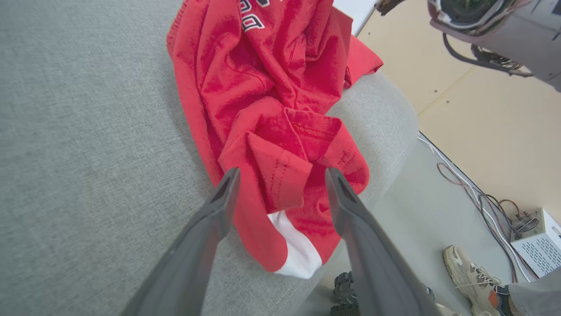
1. How far does the surface at (44, 232) lie from the point of view of this shot? Roughly is fine.
The camera is 93 mm from the surface at (44, 232).
2. Which sits further from the lens, the surface at (147, 174) or the surface at (354, 236)?
The surface at (147, 174), it's more distant.
3. Tell me which of the surface at (407, 55) and the surface at (85, 232) sits nearer to the lens.
The nearer one is the surface at (85, 232).
4. Which of the surface at (265, 249) and the surface at (419, 41) is at the front, depth-wise?
Pretty sure it's the surface at (265, 249).
5. Say how far the surface at (354, 236) is from the surface at (407, 55). Roughly is fine.
Best guess: 1334 mm.
